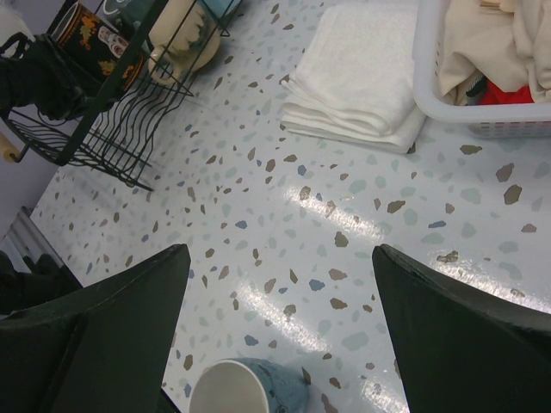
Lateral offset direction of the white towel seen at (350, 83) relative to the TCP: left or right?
Right.
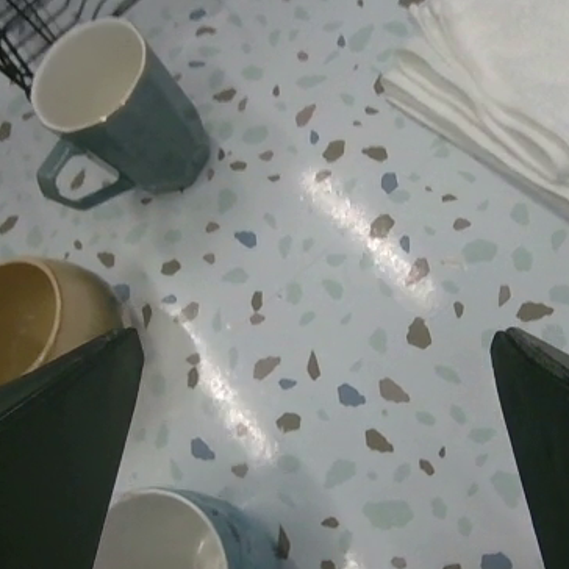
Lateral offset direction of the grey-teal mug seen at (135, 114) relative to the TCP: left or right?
Left.
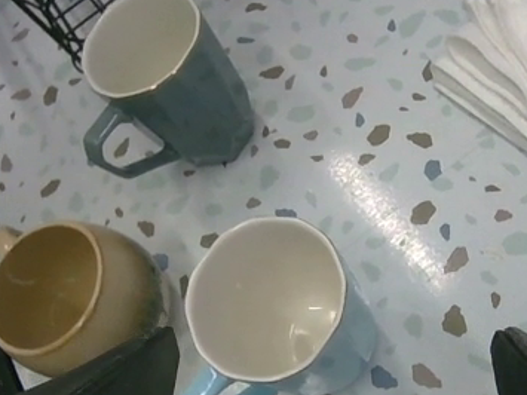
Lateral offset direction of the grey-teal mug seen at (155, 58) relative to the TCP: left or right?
Left.
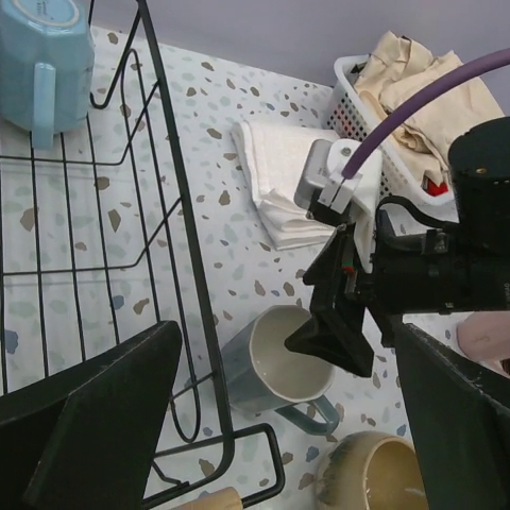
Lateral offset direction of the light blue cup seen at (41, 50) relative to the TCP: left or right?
Left.
